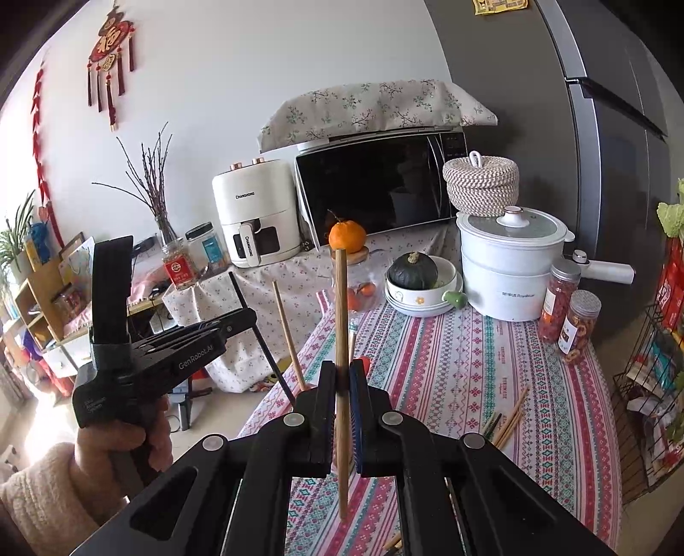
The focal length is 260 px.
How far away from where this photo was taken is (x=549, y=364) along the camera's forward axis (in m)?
0.335

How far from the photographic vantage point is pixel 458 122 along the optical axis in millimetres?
492

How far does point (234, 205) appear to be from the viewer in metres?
0.629

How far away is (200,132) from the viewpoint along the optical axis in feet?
2.280

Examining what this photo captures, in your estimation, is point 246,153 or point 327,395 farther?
point 246,153

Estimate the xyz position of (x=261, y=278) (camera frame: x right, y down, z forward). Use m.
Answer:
(-0.235, -0.064, 0.726)

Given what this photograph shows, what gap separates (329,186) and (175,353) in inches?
21.26

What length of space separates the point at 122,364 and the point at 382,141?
2.088 ft

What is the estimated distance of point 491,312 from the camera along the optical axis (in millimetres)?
450

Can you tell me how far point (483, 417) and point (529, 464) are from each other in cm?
10.4

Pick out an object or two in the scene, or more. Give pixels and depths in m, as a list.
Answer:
- upright wooden chopstick (340,324): 0.130 m

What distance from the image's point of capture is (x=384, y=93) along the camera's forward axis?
459 millimetres

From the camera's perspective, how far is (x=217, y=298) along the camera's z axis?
73.1cm

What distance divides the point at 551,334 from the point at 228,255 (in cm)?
85.8

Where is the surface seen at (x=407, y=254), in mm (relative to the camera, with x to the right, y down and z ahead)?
(133, -98, 538)

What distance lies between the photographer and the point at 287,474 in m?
0.061

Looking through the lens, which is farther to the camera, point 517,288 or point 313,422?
point 517,288

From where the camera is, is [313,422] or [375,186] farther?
[375,186]
